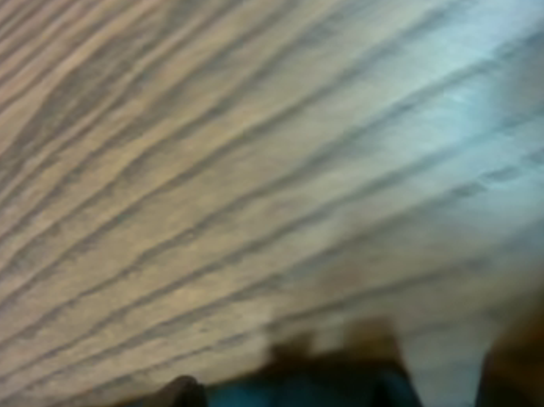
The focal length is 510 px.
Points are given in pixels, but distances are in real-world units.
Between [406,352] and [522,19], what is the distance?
65mm

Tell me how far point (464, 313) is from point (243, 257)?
0.050 m

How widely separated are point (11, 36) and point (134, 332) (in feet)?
0.274

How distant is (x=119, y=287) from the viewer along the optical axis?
0.459 feet

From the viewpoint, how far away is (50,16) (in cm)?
13.3

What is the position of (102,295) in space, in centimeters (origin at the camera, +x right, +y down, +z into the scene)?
(-4.5, 2.5, 14.4)

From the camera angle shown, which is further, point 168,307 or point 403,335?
point 168,307

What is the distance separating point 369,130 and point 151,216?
6.1 centimetres

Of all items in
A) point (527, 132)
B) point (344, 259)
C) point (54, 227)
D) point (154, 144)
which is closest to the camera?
point (527, 132)

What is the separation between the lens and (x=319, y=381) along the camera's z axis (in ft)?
0.367

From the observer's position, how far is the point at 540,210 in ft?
0.266

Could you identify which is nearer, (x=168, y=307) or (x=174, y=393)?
(x=174, y=393)

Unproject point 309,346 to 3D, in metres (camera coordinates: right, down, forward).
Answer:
(0.009, 0.032, 0.112)

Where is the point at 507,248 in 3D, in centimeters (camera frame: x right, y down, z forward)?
(4.2, 0.8, 8.5)

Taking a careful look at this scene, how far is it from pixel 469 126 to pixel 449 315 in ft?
0.118

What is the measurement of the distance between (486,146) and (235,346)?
0.244 ft

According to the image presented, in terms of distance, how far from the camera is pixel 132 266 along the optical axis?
136 millimetres

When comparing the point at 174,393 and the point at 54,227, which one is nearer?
the point at 174,393

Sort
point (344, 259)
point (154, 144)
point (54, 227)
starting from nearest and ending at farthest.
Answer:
1. point (344, 259)
2. point (154, 144)
3. point (54, 227)

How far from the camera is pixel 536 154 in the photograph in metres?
0.080

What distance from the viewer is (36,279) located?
0.159 metres

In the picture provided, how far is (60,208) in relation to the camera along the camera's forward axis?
0.146 m

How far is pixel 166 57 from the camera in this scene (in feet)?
0.383
